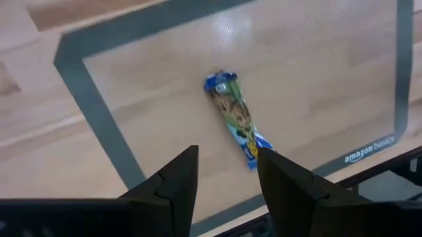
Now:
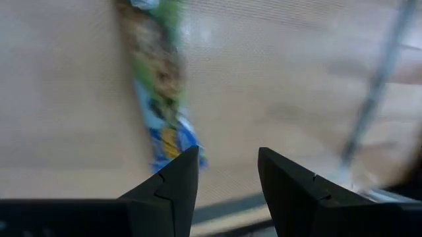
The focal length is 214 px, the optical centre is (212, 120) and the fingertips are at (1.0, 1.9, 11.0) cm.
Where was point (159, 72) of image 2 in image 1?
[238, 117]
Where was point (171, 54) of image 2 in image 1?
[242, 106]
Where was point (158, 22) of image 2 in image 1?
[231, 94]
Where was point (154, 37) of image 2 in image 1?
[231, 102]
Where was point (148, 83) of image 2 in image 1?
[234, 124]
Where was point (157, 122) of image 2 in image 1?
[244, 140]
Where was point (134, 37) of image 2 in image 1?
[222, 104]
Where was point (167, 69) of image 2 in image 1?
[242, 114]
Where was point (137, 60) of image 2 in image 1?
[226, 115]
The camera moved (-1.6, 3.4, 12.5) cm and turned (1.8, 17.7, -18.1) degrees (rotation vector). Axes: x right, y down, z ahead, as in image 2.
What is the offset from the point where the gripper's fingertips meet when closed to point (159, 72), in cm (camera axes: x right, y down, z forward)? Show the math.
Same point in image 1: (238, 117)
Lens distortion: small
Corrected for the turn = (238, 117) rotated by (-1.8, -17.7, 18.1) degrees = (171, 121)
Shift in y = 121 - 72 = 49 px
Pixels from centre = 121 - 120 = 1 px
Depth = (focal length × move down - pixels from centre × move ahead) / shift = (214 × 3.4 - 1 × 12.5) / 49 = (727.6 - 12.5) / 49 = 715.1 / 49 = 14.6 cm
Right of the camera = (x - centre x) × depth / focal length = (159 - 212) × 14.6 / 214 = -3.6 cm
Down from the camera = (y - centre y) × depth / focal length = (72 - 120) × 14.6 / 214 = -3.3 cm
Offset = (right, down, depth) - fingertips = (-3.6, -3.3, 14.6) - (1.0, 1.9, 11.0) = (-4.6, -5.2, 3.6) cm
Would closing now pinch that exact spot? no
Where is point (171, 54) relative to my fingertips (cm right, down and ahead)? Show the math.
Same point in image 1: (242, 106)
Lens distortion: small
Corrected for the turn = (242, 106) rotated by (-1.8, -17.7, 18.1) degrees = (178, 112)
Shift in y = 112 - 54 = 58 px
Pixels from centre = 112 - 120 = -8 px
Depth = (focal length × move down - pixels from centre × move ahead) / shift = (214 × 3.4 - (-8) × 12.5) / 58 = (727.6 - (-100)) / 58 = 827.6 / 58 = 14.3 cm
Right of the camera = (x - centre x) × depth / focal length = (171 - 212) × 14.3 / 214 = -2.7 cm
Down from the camera = (y - centre y) × depth / focal length = (54 - 120) × 14.3 / 214 = -4.4 cm
Offset = (right, down, depth) - fingertips = (-2.7, -4.4, 14.3) - (1.0, 1.9, 11.0) = (-3.7, -6.3, 3.3) cm
Would closing now pinch that exact spot? no
